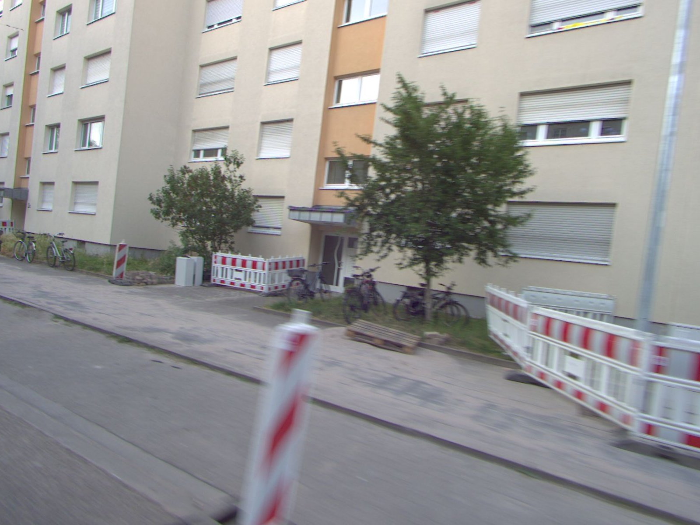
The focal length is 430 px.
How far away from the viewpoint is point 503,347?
797cm

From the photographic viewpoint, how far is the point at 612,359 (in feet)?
15.7

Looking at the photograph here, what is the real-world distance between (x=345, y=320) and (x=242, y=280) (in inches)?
249

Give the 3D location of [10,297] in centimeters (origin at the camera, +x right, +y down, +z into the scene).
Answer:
(-660, 66, 814)

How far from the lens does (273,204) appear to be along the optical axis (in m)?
16.3

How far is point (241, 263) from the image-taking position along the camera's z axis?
527 inches

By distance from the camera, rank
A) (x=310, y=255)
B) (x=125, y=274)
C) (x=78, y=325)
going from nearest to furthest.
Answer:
(x=78, y=325) → (x=125, y=274) → (x=310, y=255)

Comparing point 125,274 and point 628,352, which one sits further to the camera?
point 125,274

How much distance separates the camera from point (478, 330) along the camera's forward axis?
29.1ft

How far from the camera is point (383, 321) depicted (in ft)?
30.9

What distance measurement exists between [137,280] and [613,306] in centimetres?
1243

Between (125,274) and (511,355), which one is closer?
(511,355)

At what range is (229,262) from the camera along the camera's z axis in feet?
44.4

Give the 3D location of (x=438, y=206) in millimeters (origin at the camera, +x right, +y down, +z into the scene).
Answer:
(1707, -1036, 8476)

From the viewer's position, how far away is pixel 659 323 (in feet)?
31.9

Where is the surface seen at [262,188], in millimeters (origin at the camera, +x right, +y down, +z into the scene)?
(-3359, -2700, 16444)

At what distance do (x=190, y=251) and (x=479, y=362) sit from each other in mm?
9905

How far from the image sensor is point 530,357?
644 centimetres

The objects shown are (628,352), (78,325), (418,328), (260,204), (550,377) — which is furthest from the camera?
(260,204)

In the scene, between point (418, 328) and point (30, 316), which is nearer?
point (30, 316)

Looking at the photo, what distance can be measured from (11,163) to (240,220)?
1812cm

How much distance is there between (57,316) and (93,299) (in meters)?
1.95

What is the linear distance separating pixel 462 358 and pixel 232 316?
4.66 metres
